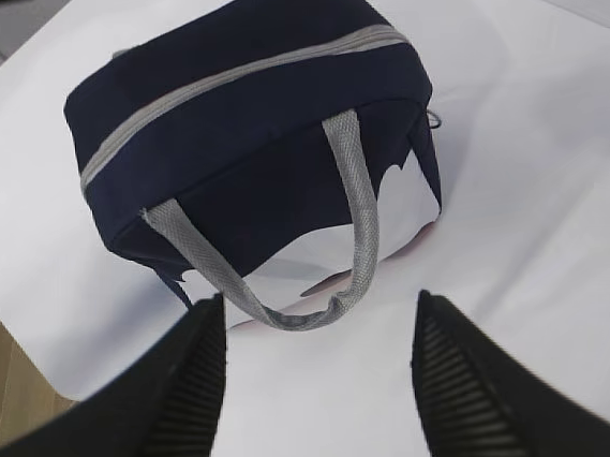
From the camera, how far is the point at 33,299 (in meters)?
0.542

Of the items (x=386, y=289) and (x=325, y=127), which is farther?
(x=386, y=289)

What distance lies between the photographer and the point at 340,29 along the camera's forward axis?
305 millimetres

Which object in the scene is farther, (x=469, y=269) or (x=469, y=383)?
(x=469, y=269)

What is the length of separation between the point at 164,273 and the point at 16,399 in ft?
4.091

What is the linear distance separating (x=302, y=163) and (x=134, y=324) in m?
0.289

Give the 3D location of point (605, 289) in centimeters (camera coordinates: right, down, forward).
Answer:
(23.8, 4.8, 41.4)

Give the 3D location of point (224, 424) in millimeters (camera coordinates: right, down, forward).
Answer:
(-67, 164, 449)

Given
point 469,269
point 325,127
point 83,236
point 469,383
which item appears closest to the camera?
point 469,383

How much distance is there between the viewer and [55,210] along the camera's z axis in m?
0.578

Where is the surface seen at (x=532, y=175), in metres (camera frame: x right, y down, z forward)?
(0.202, -0.047, 0.462)

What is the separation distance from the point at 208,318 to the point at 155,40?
27.2 cm

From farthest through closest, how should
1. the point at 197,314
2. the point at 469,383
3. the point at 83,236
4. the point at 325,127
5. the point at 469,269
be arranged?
the point at 83,236 → the point at 469,269 → the point at 325,127 → the point at 197,314 → the point at 469,383

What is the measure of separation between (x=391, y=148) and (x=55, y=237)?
15.65 inches

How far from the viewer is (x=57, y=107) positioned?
636 millimetres

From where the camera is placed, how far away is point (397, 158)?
1.141ft

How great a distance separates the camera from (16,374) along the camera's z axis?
4.580ft

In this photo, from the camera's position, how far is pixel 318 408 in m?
0.434

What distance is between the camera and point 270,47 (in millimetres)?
305

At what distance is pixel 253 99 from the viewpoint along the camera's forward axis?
0.947 ft

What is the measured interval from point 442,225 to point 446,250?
0.024 m

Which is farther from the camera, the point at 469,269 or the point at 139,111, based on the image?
the point at 469,269

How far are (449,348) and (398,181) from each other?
284 mm
